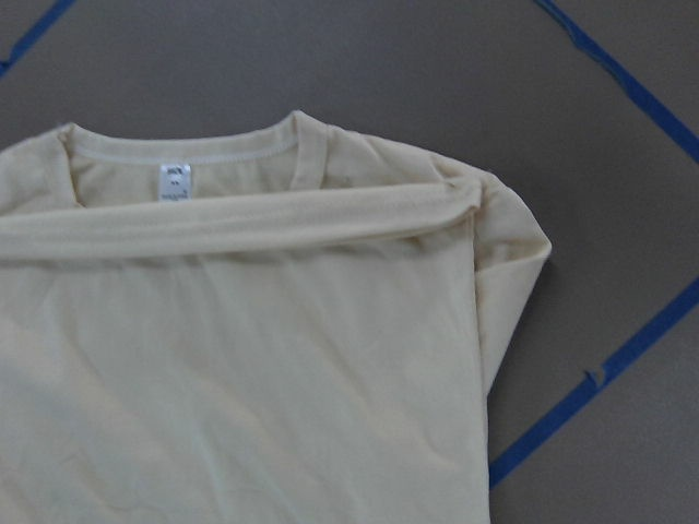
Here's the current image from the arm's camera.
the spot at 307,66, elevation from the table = 0.00 metres
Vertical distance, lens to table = 0.29 metres
